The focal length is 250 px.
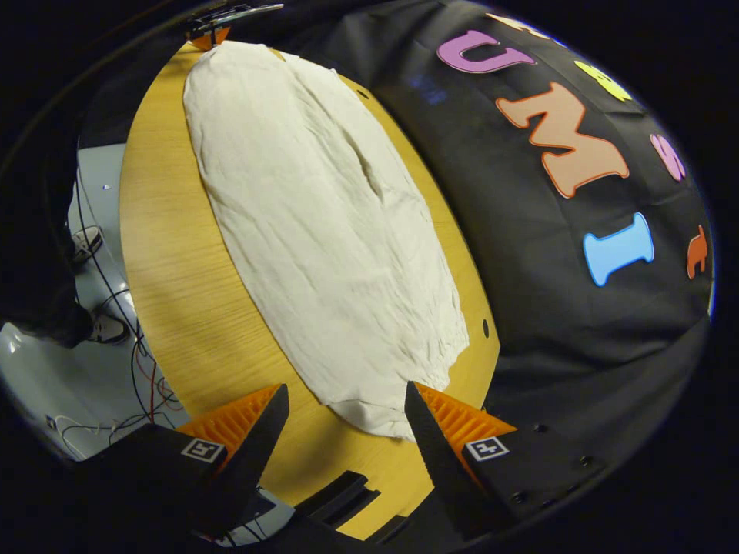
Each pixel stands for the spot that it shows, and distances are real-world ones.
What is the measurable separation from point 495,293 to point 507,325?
0.419 feet

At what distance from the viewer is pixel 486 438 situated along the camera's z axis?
71mm

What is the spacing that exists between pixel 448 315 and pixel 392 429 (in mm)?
241

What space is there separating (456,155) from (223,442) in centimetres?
86.9

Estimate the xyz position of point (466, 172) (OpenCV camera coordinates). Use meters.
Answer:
(0.307, -0.366, 0.667)

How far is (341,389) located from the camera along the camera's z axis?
7.04 inches

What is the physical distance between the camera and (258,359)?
13.9 centimetres

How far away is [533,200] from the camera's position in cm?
56.9

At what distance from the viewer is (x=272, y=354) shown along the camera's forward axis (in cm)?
14.9

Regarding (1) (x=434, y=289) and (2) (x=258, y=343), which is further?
(1) (x=434, y=289)

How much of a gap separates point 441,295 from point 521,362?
59.7cm

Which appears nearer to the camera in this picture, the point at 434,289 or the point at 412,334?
the point at 412,334

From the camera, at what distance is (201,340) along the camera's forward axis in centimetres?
11.4

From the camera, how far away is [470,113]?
57.1cm

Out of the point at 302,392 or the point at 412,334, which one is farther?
the point at 412,334

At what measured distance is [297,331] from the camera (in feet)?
0.555

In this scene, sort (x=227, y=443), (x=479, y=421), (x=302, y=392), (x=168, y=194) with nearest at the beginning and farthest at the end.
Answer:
(x=227, y=443), (x=479, y=421), (x=168, y=194), (x=302, y=392)

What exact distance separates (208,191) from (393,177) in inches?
13.66

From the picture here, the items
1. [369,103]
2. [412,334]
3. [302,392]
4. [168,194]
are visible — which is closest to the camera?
[168,194]

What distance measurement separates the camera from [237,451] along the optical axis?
0.061 metres

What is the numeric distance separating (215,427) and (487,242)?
76.1 centimetres

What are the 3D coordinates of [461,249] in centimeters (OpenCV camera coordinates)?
(25.6, -8.6, 64.9)

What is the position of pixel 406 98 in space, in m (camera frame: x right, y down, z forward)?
(0.154, -0.726, 0.666)
